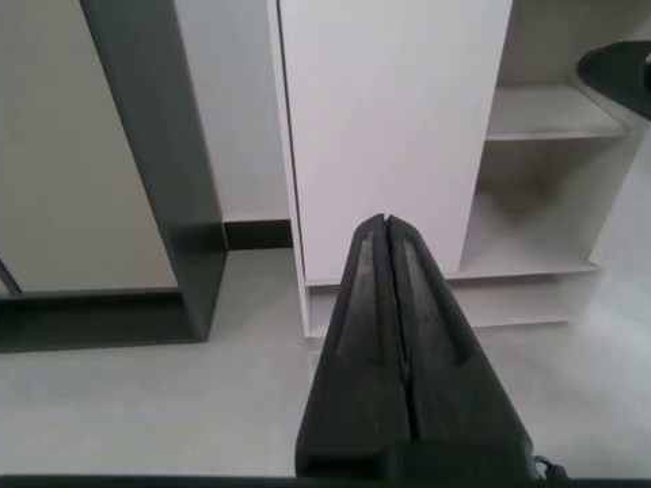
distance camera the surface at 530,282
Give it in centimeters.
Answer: Depth: 61.9 centimeters.
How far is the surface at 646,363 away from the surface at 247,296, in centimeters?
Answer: I'd say 54.9 centimeters.
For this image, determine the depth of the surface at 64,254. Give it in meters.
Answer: 0.481 meters from the camera.
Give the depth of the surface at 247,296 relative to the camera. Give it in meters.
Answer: It's about 0.653 meters away.
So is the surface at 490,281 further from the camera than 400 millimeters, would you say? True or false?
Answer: True
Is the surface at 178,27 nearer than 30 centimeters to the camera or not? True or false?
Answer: False
